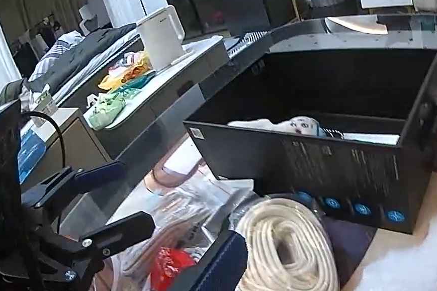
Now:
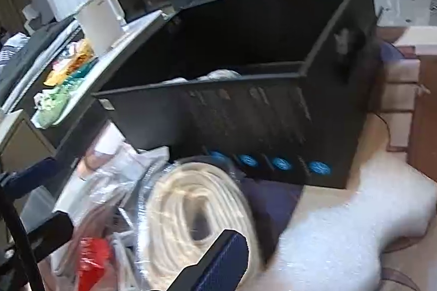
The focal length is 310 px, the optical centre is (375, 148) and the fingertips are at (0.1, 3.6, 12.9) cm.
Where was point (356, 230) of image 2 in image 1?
[423, 268]
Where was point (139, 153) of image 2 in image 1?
[219, 179]
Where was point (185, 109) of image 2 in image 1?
[283, 154]
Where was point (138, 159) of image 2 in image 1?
[219, 185]
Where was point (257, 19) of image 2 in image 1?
[340, 75]
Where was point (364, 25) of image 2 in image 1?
out of view
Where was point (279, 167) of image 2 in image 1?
[359, 212]
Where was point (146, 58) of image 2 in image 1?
[230, 94]
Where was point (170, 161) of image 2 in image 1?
[259, 193]
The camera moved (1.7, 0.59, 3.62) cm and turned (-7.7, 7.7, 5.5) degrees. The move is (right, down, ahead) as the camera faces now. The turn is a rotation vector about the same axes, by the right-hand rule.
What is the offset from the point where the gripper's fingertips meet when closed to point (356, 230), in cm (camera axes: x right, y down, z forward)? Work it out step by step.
In image 1: (423, 268)
Lens distortion: too large to triangulate
Depth by eye: about 11.8 cm
Right of the camera = (x - centre x) * depth / focal length = (356 - 375) * 11.8 / 310 = -0.7 cm
Down from the camera = (y - centre y) * depth / focal length = (230 - 148) * 11.8 / 310 = 3.1 cm
Offset = (right, down, depth) - fingertips = (-0.7, 3.1, 11.8) - (0.1, 3.6, 12.9) = (-0.8, -0.5, -1.1) cm
Would the fingertips close on that exact spot? yes
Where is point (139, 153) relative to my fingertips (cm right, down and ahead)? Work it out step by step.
In image 1: (219, 179)
Lens distortion: too large to triangulate
Depth by eye: about 18.7 cm
Right of the camera: about -18.2 cm
Down from the camera: about 0.3 cm
Offset = (right, down, depth) - fingertips = (-18.2, 0.3, 18.7) - (0.1, 3.6, 12.9) = (-18.3, -3.3, 5.8) cm
Would the fingertips close on that exact spot? no
